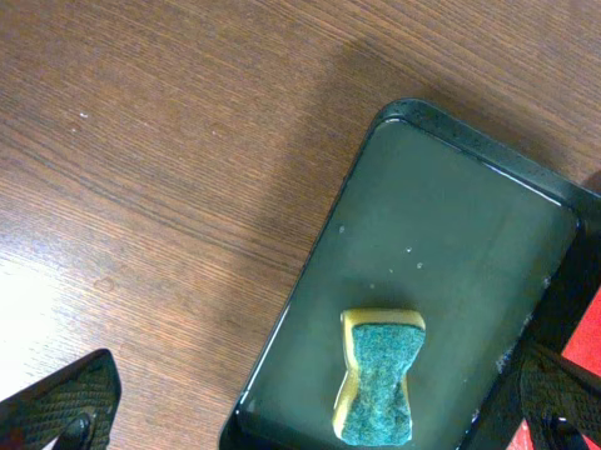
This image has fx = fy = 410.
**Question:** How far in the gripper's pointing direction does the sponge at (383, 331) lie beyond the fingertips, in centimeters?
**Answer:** 14.3 cm

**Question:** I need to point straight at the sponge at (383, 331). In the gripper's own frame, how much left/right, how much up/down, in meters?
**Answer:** 0.042 m to the right; 0.112 m down

